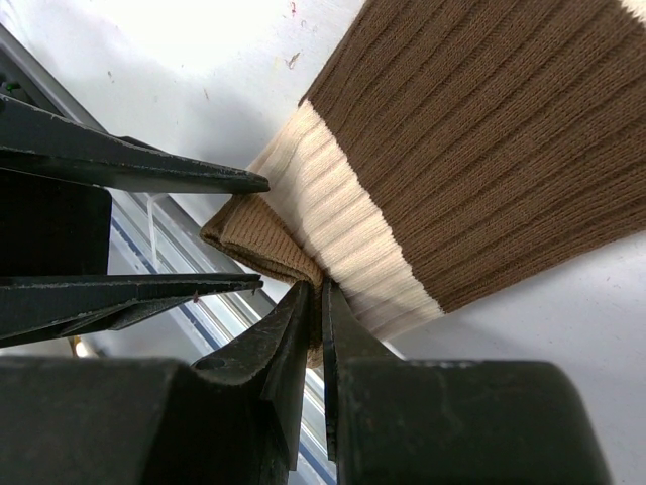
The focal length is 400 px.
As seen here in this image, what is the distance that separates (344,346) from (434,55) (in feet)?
0.23

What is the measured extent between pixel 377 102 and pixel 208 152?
10.5 cm

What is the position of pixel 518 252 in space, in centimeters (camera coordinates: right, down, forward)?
(4.5, 0.3, 9.5)

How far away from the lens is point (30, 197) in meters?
0.14

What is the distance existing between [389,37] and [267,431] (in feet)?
0.30

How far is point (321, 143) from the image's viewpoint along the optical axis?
0.413 feet

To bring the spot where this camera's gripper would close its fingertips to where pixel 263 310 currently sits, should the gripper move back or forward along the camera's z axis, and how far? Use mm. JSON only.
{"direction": "forward", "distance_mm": 55}

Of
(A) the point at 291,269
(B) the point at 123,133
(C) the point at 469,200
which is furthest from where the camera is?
(B) the point at 123,133

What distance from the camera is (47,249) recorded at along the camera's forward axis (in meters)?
0.15

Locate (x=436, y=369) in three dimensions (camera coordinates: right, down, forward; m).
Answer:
(0.009, 0.011, 0.033)

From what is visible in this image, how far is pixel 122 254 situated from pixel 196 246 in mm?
127

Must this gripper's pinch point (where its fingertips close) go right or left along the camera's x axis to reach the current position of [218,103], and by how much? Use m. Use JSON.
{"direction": "left", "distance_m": 0.042}

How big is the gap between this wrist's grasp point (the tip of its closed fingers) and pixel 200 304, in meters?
0.13

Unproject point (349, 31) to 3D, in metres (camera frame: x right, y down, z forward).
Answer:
(0.005, -0.056, 0.106)

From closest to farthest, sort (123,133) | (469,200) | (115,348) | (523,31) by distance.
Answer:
(523,31)
(469,200)
(123,133)
(115,348)

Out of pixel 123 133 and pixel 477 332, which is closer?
pixel 477 332

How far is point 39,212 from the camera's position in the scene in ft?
0.48

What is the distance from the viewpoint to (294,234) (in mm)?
145

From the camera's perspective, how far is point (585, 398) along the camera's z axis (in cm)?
10.0

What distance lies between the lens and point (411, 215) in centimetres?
11.1

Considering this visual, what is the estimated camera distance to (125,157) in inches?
4.74

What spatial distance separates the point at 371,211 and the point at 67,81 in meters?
0.29

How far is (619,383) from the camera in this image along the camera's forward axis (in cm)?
9.3

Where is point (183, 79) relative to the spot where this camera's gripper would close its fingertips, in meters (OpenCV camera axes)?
(-0.061, -0.091, 0.028)

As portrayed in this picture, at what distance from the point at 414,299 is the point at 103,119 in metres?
0.25
